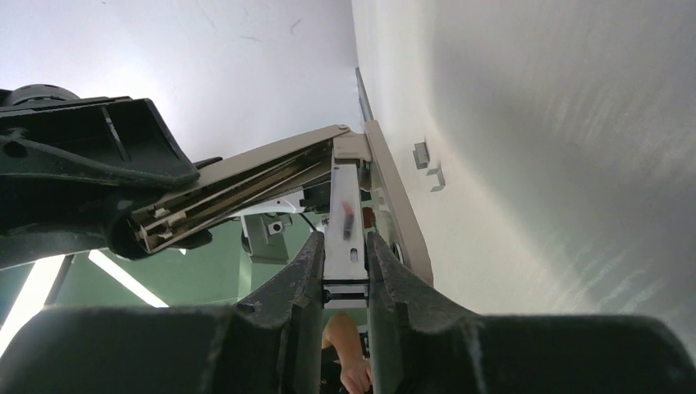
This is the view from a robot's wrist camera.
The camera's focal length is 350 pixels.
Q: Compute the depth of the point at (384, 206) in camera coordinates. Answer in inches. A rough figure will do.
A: 7
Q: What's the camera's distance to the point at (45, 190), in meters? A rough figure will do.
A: 0.17
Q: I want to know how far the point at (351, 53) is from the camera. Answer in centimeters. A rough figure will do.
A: 78
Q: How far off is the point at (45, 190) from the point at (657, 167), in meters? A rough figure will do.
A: 0.23
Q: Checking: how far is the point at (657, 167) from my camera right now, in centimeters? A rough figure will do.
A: 7
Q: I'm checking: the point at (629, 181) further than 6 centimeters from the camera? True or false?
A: True.
